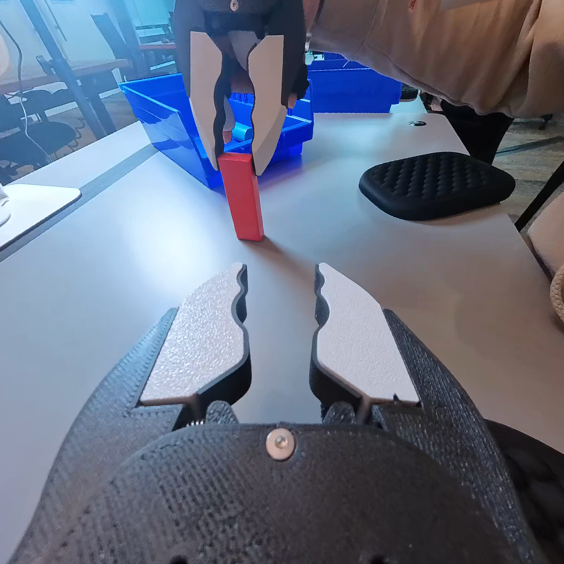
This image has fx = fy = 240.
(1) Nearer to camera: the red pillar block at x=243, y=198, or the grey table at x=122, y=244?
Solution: The closer one is the red pillar block.
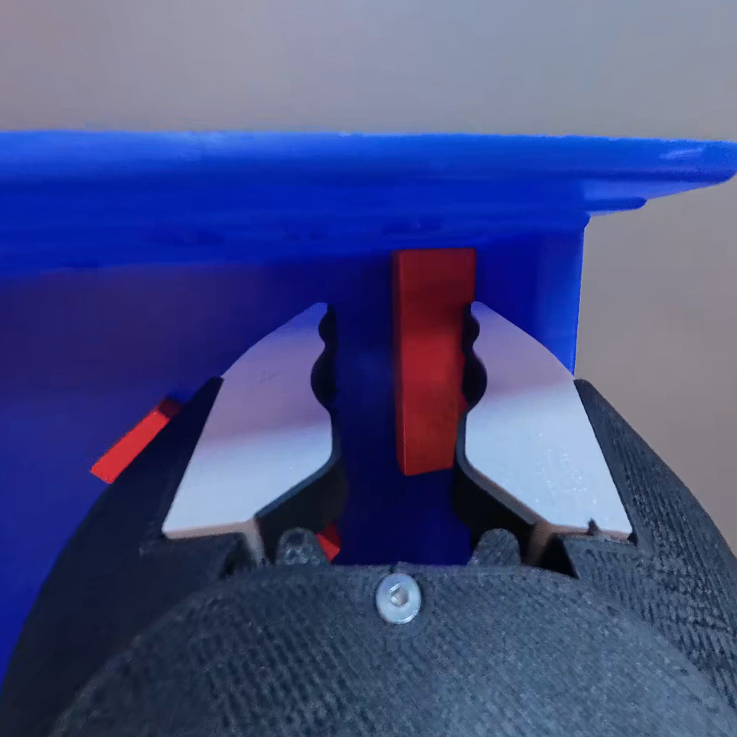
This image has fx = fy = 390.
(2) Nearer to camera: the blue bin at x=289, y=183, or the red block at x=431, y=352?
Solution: The closer one is the blue bin.
